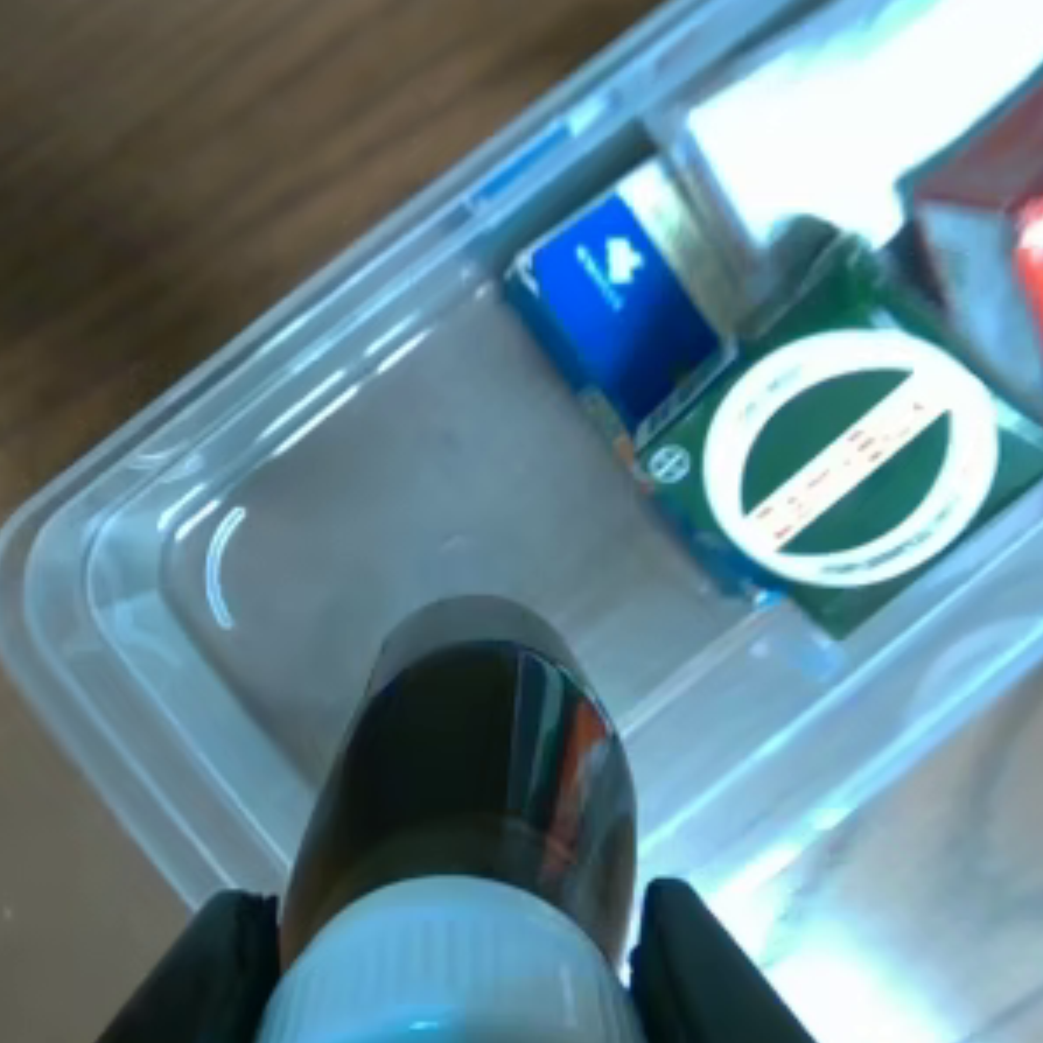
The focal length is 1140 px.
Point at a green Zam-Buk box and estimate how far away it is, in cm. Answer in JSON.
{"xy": [848, 453], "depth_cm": 23.2}
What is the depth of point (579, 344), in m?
0.267
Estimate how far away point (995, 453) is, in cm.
22.9
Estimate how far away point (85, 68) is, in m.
0.291
